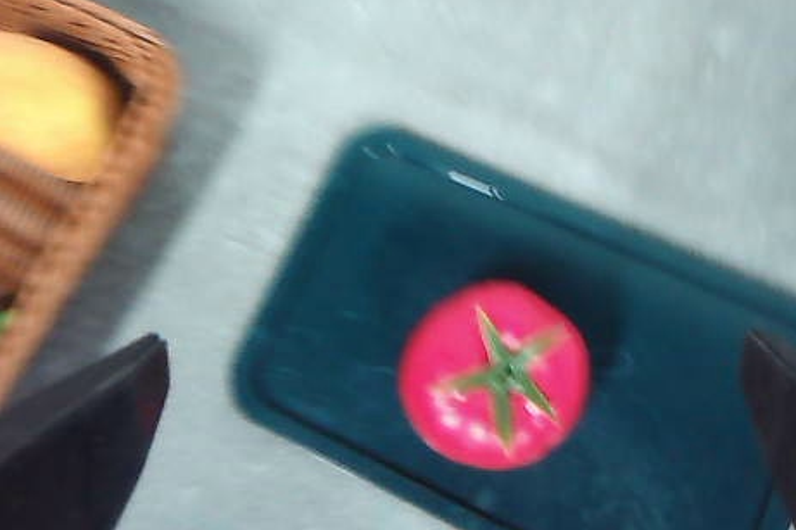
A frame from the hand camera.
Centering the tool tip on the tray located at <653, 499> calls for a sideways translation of 91 mm to the right.
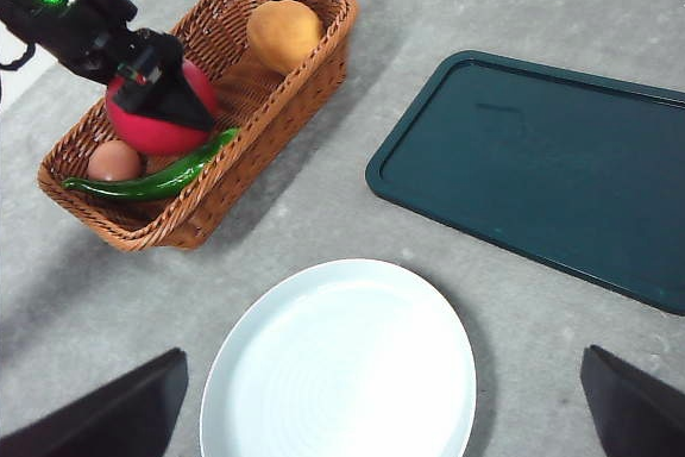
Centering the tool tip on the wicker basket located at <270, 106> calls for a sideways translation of 92 mm to the left.
